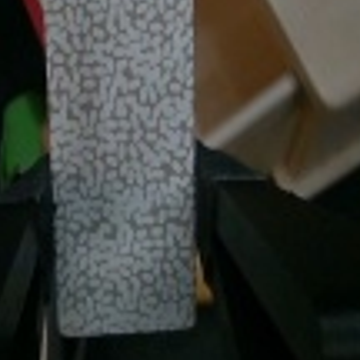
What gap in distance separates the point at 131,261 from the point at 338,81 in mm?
123

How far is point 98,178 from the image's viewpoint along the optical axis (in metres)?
0.12

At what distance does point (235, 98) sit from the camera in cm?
33.2

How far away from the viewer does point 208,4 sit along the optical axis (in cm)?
34.7

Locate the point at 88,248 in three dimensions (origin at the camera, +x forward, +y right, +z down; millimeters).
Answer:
(122, -22, 12)

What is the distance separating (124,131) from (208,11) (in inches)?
9.56

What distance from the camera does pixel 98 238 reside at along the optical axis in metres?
0.12

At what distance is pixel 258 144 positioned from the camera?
25.3 centimetres

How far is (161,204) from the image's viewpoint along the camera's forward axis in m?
0.12

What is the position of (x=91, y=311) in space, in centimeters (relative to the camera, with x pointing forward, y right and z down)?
(12.6, -2.1, 2.3)

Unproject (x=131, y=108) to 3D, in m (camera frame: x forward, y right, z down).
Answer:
(0.116, -0.011, -0.012)

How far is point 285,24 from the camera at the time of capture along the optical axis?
8.66 inches

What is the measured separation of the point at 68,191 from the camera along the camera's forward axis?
0.12 meters

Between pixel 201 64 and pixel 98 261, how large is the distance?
227 mm

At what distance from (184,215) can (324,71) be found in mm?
114

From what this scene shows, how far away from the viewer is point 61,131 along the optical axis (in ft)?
0.38

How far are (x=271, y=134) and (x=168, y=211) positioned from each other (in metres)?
0.14
